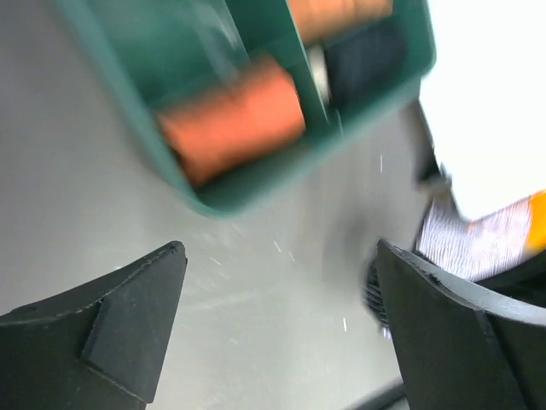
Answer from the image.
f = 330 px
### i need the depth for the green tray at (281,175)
198 mm

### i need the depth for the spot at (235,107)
203 mm

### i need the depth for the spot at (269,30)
227 mm

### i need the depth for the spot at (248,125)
207 mm

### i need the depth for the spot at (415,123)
399 mm

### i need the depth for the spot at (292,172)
201 mm

